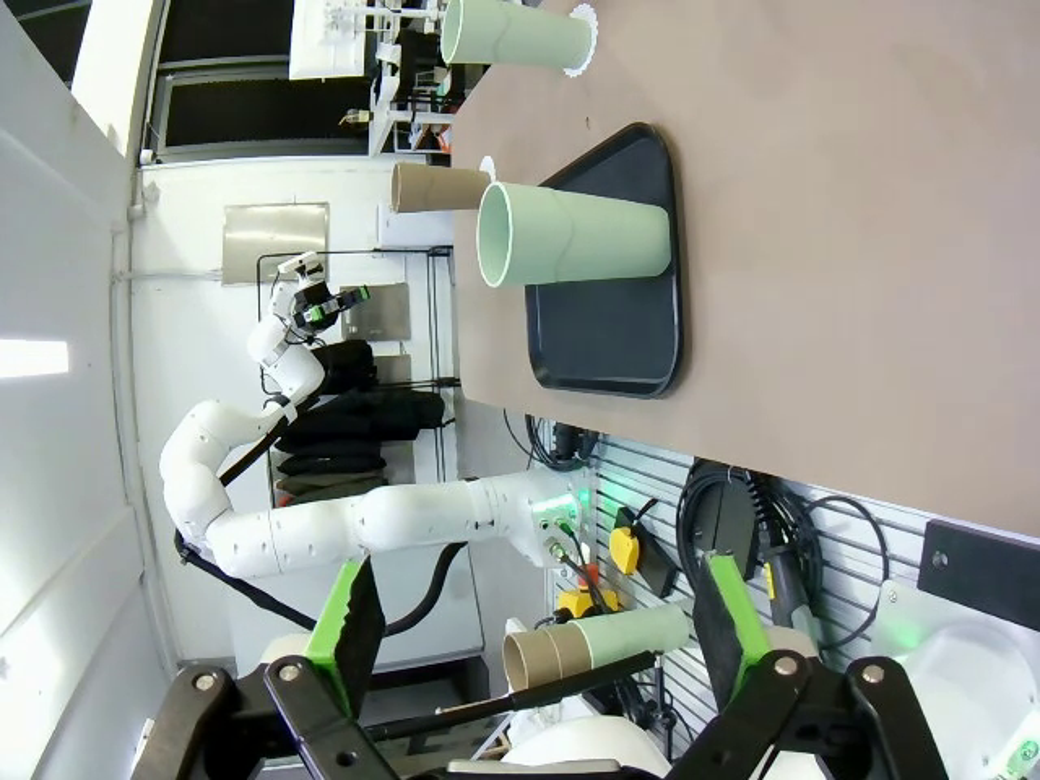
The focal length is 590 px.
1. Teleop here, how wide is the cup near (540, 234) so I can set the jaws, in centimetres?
roughly 7.3 cm
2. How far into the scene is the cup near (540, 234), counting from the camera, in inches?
roughly 17.4 in
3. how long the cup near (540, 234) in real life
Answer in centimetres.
roughly 16.9 cm
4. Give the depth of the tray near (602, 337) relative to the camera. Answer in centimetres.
roughly 63.7 cm
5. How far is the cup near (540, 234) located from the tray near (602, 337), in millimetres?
roughly 217 mm
